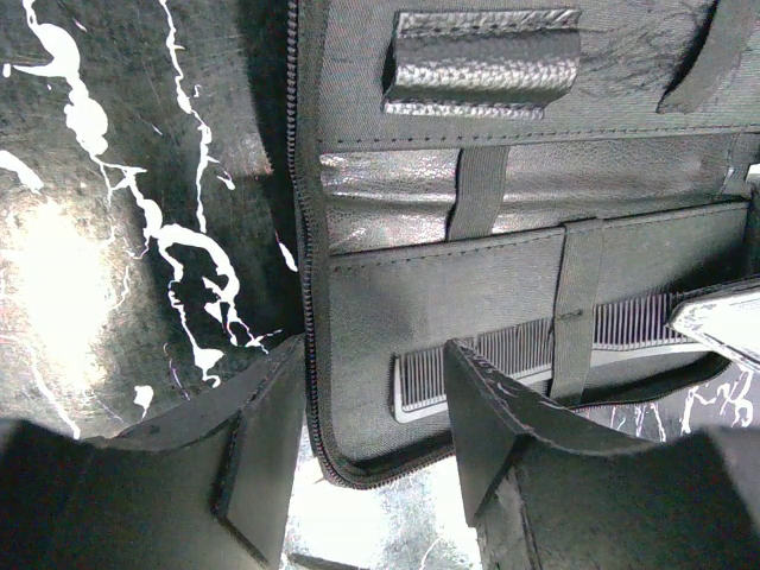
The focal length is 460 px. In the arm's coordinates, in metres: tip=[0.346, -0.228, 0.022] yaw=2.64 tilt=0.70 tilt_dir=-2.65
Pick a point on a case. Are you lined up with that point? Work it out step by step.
Case: pixel (355, 297)
Spot straight below the gripper: (370, 344)
Offset right in the image ≈ -0.006 m
Offset up in the image ≈ 0.017 m
Image right, in the arm's axes = (cos(yaw), sin(yaw)) = (cos(2.64), sin(2.64)) = (-0.877, 0.481)
Image up, in the arm's axes = (-sin(yaw), cos(yaw)) = (-0.481, -0.877)
Move = offset right · image right + offset up · image up = -0.006 · (-0.877, 0.481) + 0.017 · (-0.481, -0.877) = (-0.003, -0.018) m
New position = tip + move = (0.346, -0.228) + (-0.003, -0.018) = (0.343, -0.246) m
Distance to move = √((-0.003)² + (-0.018)²) = 0.018 m
Lined up (within 0.02 m)? 0.018 < 0.02, so yes
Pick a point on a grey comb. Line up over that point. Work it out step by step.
Grey comb: pixel (510, 355)
Spot straight below the gripper: (370, 344)
Offset right in the image ≈ 0.058 m
Offset up in the image ≈ -0.014 m
Image right, in the arm's axes = (cos(yaw), sin(yaw)) = (cos(2.64), sin(2.64)) = (-0.877, 0.481)
Image up, in the arm's axes = (-sin(yaw), cos(yaw)) = (-0.481, -0.877)
Move = offset right · image right + offset up · image up = 0.058 · (-0.877, 0.481) + (-0.014) · (-0.481, -0.877) = (-0.044, 0.040) m
New position = tip + move = (0.346, -0.228) + (-0.044, 0.040) = (0.302, -0.188) m
Distance to move = √((-0.044)² + 0.040²) = 0.059 m
Lined up already (within 0.02 m)? 0.059 ≥ 0.02, so no
